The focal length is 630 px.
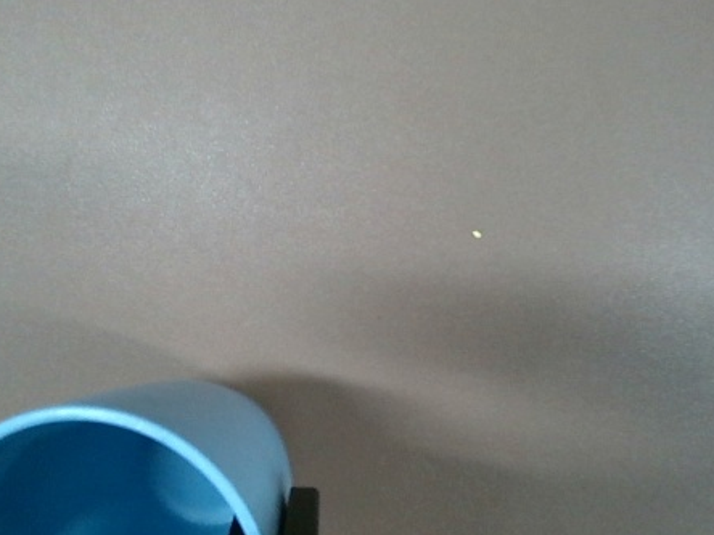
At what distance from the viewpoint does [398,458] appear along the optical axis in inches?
9.01

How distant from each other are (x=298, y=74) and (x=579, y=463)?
173 millimetres

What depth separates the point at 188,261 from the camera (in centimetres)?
22.9

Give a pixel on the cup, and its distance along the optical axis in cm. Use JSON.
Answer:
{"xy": [73, 516], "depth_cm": 17.1}

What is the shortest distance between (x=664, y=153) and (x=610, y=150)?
0.059ft

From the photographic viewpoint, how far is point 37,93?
22.9 cm

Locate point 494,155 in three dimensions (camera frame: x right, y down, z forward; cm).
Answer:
(4.7, -3.9, 22.3)

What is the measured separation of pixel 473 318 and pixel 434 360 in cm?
2.0

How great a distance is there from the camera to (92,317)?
232mm

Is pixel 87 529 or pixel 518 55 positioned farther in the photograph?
pixel 518 55

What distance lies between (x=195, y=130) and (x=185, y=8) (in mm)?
43

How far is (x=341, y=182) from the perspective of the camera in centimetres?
22.6

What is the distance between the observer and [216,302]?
22.9 cm

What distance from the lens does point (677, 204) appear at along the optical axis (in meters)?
0.222

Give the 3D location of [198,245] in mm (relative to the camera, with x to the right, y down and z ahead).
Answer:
(-59, -8, 229)

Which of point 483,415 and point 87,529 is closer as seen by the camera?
point 87,529

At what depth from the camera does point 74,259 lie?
0.231m
